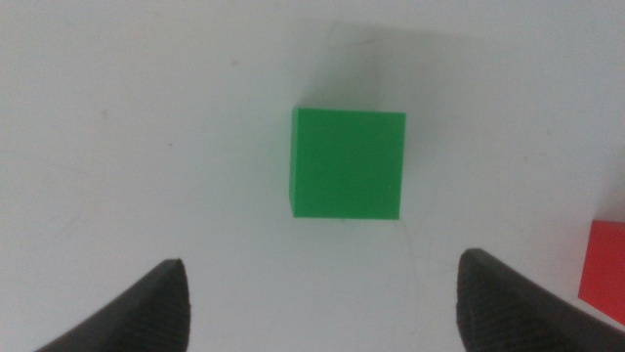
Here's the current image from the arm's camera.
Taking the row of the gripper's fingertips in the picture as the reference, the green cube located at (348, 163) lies above it.
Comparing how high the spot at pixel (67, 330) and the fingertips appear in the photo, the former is lower.
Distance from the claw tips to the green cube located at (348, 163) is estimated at 0.09 m.
